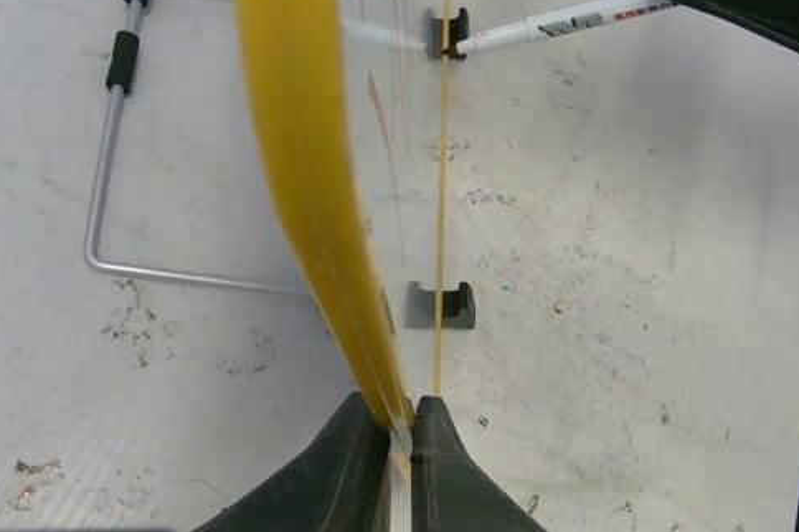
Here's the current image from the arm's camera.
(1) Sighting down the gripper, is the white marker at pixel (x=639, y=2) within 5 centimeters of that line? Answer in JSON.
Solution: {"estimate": false}
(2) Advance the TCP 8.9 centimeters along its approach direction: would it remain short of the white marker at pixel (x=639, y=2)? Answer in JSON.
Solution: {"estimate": true}
